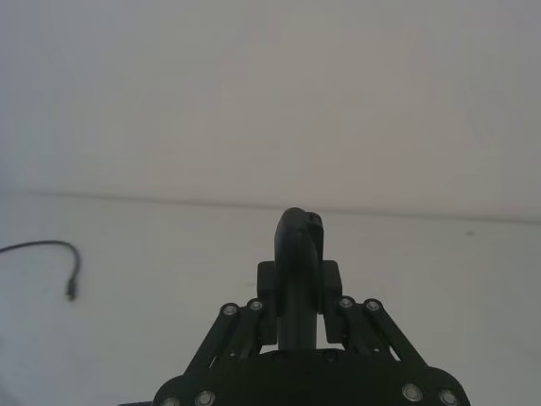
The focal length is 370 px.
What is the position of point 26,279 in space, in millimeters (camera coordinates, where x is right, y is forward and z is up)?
(-308, 478, -97)

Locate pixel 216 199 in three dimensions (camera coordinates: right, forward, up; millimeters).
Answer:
(-95, 658, 7)

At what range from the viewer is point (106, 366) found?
361mm

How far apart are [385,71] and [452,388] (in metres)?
0.459

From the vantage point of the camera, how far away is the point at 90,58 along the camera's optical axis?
572mm

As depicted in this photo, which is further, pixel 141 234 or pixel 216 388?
pixel 141 234

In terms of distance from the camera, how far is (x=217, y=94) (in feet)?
1.829

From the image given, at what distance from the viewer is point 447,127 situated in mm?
504

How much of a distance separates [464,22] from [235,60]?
0.299m

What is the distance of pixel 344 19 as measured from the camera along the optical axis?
1.516 feet

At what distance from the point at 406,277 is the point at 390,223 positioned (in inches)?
4.61

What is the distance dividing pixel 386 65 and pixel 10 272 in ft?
1.835

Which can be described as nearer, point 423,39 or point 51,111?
point 423,39

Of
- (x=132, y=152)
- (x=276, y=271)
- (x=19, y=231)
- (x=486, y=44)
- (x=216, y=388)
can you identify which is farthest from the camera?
(x=132, y=152)

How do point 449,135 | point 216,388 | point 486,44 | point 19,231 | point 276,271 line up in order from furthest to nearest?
point 19,231, point 449,135, point 486,44, point 276,271, point 216,388

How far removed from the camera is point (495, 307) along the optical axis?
1.275 feet

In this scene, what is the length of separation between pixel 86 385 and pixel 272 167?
15.08 inches

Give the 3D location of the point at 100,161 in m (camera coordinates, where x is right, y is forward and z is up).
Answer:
(-0.303, 0.669, 0.075)

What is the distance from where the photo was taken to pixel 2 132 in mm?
675

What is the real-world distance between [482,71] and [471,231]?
0.706 ft

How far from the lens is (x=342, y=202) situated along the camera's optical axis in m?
0.603

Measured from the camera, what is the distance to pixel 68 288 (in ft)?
1.522
